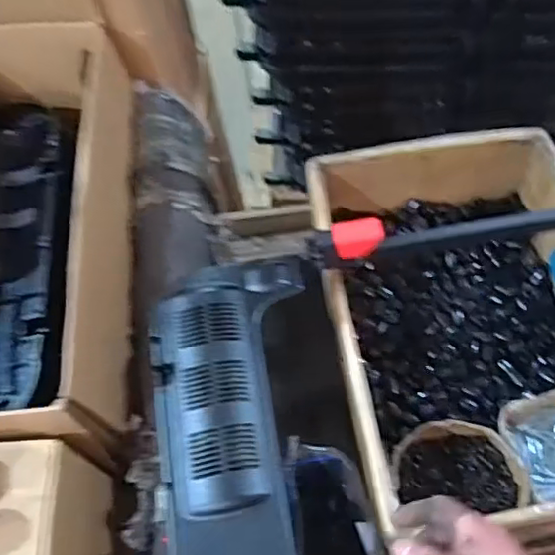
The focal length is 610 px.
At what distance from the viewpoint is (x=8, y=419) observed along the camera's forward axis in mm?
601

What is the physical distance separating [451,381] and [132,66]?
2.078ft

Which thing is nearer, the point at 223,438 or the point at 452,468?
the point at 223,438

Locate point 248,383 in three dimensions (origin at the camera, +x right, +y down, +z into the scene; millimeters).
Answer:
(-27, 111, 629)

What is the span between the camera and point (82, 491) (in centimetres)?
62.1

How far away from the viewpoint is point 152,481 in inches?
24.75

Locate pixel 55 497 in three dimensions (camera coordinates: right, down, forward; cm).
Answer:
(-20.2, 20.7, 58.1)

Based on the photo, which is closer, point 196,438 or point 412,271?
point 196,438

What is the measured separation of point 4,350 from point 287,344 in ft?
1.315

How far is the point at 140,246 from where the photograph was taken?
823mm

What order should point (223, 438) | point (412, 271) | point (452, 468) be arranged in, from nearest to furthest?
point (223, 438) < point (452, 468) < point (412, 271)

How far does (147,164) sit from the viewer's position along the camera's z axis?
859 mm

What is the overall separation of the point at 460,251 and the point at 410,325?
0.151 metres

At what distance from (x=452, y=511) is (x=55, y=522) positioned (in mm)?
361

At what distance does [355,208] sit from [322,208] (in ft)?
0.404

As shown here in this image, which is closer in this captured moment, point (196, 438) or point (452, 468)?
point (196, 438)

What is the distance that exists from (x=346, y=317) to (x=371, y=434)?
0.491 ft

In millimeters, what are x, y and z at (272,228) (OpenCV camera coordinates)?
(-1, -73, 1040)

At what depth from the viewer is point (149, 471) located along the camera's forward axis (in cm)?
63.3

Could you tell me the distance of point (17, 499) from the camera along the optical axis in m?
0.582

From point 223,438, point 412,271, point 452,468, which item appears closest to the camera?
point 223,438

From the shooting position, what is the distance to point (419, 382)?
0.816 m

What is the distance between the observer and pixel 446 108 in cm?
160.9
